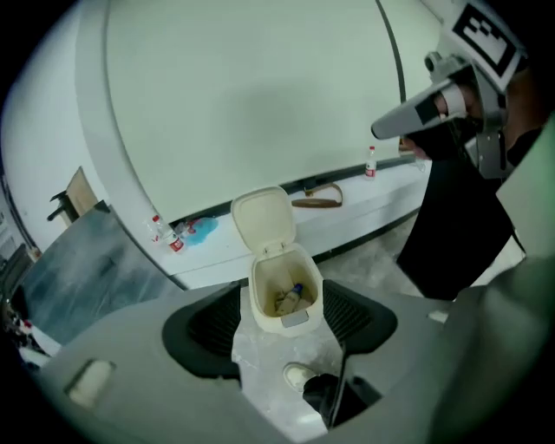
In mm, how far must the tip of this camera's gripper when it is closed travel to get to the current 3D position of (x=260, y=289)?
396

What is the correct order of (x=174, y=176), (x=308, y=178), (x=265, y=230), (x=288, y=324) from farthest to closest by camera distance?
(x=308, y=178) → (x=174, y=176) → (x=265, y=230) → (x=288, y=324)

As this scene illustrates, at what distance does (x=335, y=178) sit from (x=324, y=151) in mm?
256

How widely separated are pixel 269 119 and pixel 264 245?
549 millimetres

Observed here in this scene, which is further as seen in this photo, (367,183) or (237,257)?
(367,183)

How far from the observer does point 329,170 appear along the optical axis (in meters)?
0.71

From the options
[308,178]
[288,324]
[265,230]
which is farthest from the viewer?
[308,178]

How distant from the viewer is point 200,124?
0.44m

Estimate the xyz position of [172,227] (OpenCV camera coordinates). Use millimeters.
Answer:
(-670, 51, 677)

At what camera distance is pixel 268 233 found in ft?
1.47

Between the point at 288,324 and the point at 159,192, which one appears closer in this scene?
the point at 288,324

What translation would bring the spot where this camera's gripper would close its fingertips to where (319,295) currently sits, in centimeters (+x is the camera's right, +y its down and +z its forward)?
(9.3, 14.2, 19.3)

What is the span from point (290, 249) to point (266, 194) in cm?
21.7

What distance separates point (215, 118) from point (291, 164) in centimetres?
41.9

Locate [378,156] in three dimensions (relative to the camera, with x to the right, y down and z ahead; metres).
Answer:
(0.683, -0.440, 0.736)

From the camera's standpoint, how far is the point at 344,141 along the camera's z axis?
638mm

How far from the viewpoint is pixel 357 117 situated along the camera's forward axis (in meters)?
0.57

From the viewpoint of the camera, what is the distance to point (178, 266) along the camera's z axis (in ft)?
1.84

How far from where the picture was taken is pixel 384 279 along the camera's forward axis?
1.990 feet

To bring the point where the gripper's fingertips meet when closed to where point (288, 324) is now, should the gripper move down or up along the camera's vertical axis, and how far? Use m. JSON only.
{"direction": "down", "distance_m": 0.197}

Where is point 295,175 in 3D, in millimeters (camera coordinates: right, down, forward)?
(80, -237, 682)

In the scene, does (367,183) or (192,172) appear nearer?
(192,172)

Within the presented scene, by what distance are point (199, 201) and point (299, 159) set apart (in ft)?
1.85

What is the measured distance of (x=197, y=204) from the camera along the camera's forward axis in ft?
2.05

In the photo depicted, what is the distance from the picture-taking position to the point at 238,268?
26.47 inches

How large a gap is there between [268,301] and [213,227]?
18.92 inches

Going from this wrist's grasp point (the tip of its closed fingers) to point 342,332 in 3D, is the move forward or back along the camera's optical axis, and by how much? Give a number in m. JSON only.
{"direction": "back", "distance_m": 0.049}
